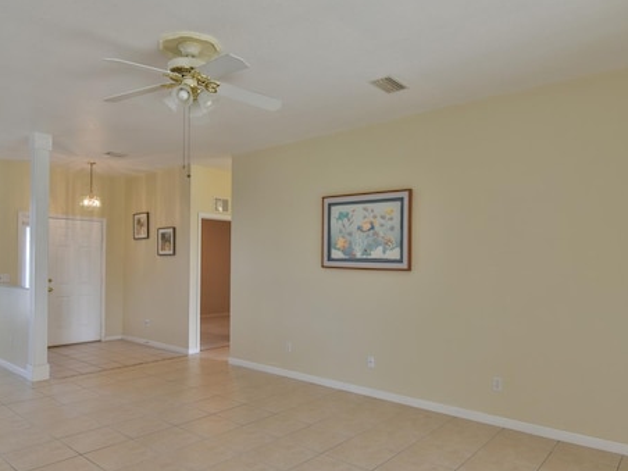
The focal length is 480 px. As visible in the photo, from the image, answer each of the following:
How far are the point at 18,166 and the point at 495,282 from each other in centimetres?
617

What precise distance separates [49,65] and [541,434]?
175 inches

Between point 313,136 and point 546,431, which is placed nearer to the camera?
point 546,431

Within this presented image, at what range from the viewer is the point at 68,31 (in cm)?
268

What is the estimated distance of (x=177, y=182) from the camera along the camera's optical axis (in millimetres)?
6735

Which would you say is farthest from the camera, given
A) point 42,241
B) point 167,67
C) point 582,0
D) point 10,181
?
point 10,181

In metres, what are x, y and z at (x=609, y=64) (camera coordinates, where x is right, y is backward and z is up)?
(1.98, -3.52, 1.15)

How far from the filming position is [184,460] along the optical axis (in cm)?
302

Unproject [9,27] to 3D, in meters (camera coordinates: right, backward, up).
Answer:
(-1.74, -2.61, 1.19)

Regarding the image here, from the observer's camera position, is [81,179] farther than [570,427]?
Yes

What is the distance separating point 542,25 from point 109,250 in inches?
259

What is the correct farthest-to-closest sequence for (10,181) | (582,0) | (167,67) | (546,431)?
(10,181), (546,431), (167,67), (582,0)

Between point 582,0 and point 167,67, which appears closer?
point 582,0

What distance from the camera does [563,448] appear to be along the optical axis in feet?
11.6

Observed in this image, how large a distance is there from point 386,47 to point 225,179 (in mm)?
4317

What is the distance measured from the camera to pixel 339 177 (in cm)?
503

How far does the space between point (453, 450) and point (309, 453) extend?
102 cm

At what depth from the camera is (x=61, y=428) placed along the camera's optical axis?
3.47 metres

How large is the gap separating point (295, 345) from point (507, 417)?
7.37 ft

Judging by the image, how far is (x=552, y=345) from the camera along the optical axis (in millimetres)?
3753

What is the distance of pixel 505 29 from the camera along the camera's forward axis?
2.94 meters

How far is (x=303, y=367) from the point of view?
17.1 feet

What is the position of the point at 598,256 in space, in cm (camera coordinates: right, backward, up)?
(200, -362, -16)
